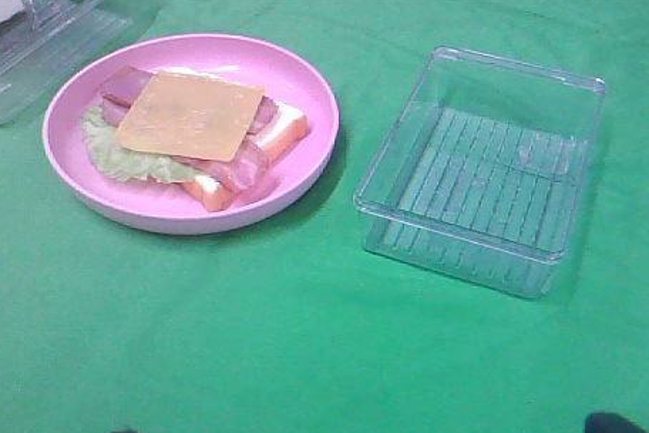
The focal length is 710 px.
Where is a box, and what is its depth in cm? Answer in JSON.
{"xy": [470, 194], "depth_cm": 51.0}
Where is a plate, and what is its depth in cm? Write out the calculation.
Location: (150, 205)
Endpoints: (43, 134), (336, 134)
Size in the image = 336 - 43 = 293 px
Actual size ≈ 20.0 cm
Depth = focal length * actual size / size in the image = 710 * 20.0 / 293 = 48.5 cm
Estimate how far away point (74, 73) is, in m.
0.584
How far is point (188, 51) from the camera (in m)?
0.576
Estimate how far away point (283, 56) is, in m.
0.560
